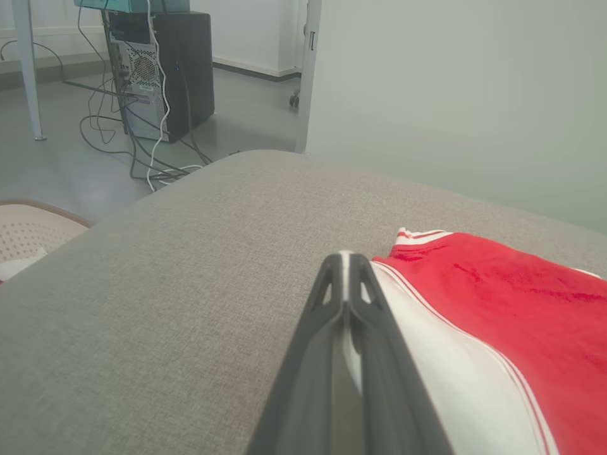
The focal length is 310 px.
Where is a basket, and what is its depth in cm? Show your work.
Pixel: (4, 236)
Edge pixels: (5, 201), (21, 258)
Apparent size = √((21 − 5)² + (258 − 201)²) = 59 px
Physical size ≈ 11.9 cm
Depth = focal length × physical size ÷ apparent size = 310 × 11.9 ÷ 59 = 62.5 cm
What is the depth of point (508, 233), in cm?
34.1
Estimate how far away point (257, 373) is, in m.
0.177
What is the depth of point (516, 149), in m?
0.653
